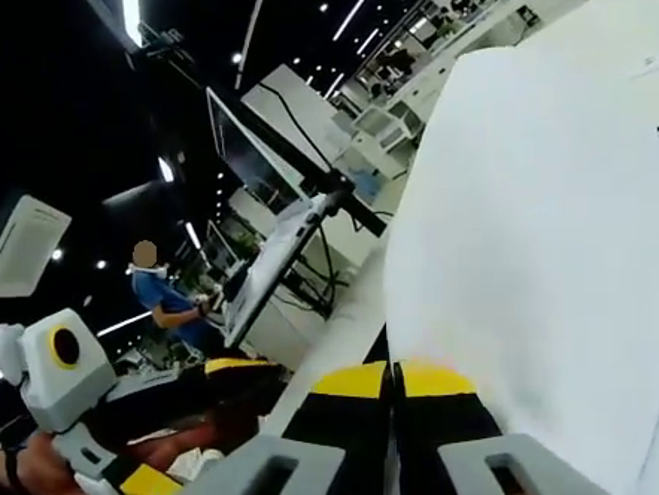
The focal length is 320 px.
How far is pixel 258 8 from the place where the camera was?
8.836ft

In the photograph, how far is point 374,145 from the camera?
333.0 centimetres

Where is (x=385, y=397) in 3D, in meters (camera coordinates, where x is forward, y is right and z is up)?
(0.096, 0.017, -0.050)

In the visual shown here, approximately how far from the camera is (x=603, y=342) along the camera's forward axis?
0.118m

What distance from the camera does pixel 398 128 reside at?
9.722 ft

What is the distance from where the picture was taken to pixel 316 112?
4.355m

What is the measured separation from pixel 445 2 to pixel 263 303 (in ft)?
19.842

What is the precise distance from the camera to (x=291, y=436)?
0.069 metres

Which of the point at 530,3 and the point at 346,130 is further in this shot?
the point at 346,130

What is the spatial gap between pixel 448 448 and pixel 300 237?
39.3cm

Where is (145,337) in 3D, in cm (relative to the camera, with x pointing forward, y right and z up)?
(503.6, -352.0, -169.7)

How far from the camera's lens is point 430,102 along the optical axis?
245.4 cm

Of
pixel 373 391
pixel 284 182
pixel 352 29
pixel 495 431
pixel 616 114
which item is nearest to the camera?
pixel 495 431

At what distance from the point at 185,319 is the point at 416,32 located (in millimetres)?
5532

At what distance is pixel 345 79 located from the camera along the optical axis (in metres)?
4.939

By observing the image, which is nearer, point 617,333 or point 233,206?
point 617,333

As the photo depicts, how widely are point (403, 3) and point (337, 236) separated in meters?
5.111

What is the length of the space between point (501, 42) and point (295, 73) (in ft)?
10.608

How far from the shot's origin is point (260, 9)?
275.2cm

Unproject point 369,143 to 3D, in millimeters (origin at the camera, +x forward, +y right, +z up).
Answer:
(3360, 420, 1153)

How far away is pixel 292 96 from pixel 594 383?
4936mm

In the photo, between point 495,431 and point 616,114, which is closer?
point 495,431

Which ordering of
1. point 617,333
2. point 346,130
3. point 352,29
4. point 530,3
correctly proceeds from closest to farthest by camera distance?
point 617,333
point 530,3
point 346,130
point 352,29
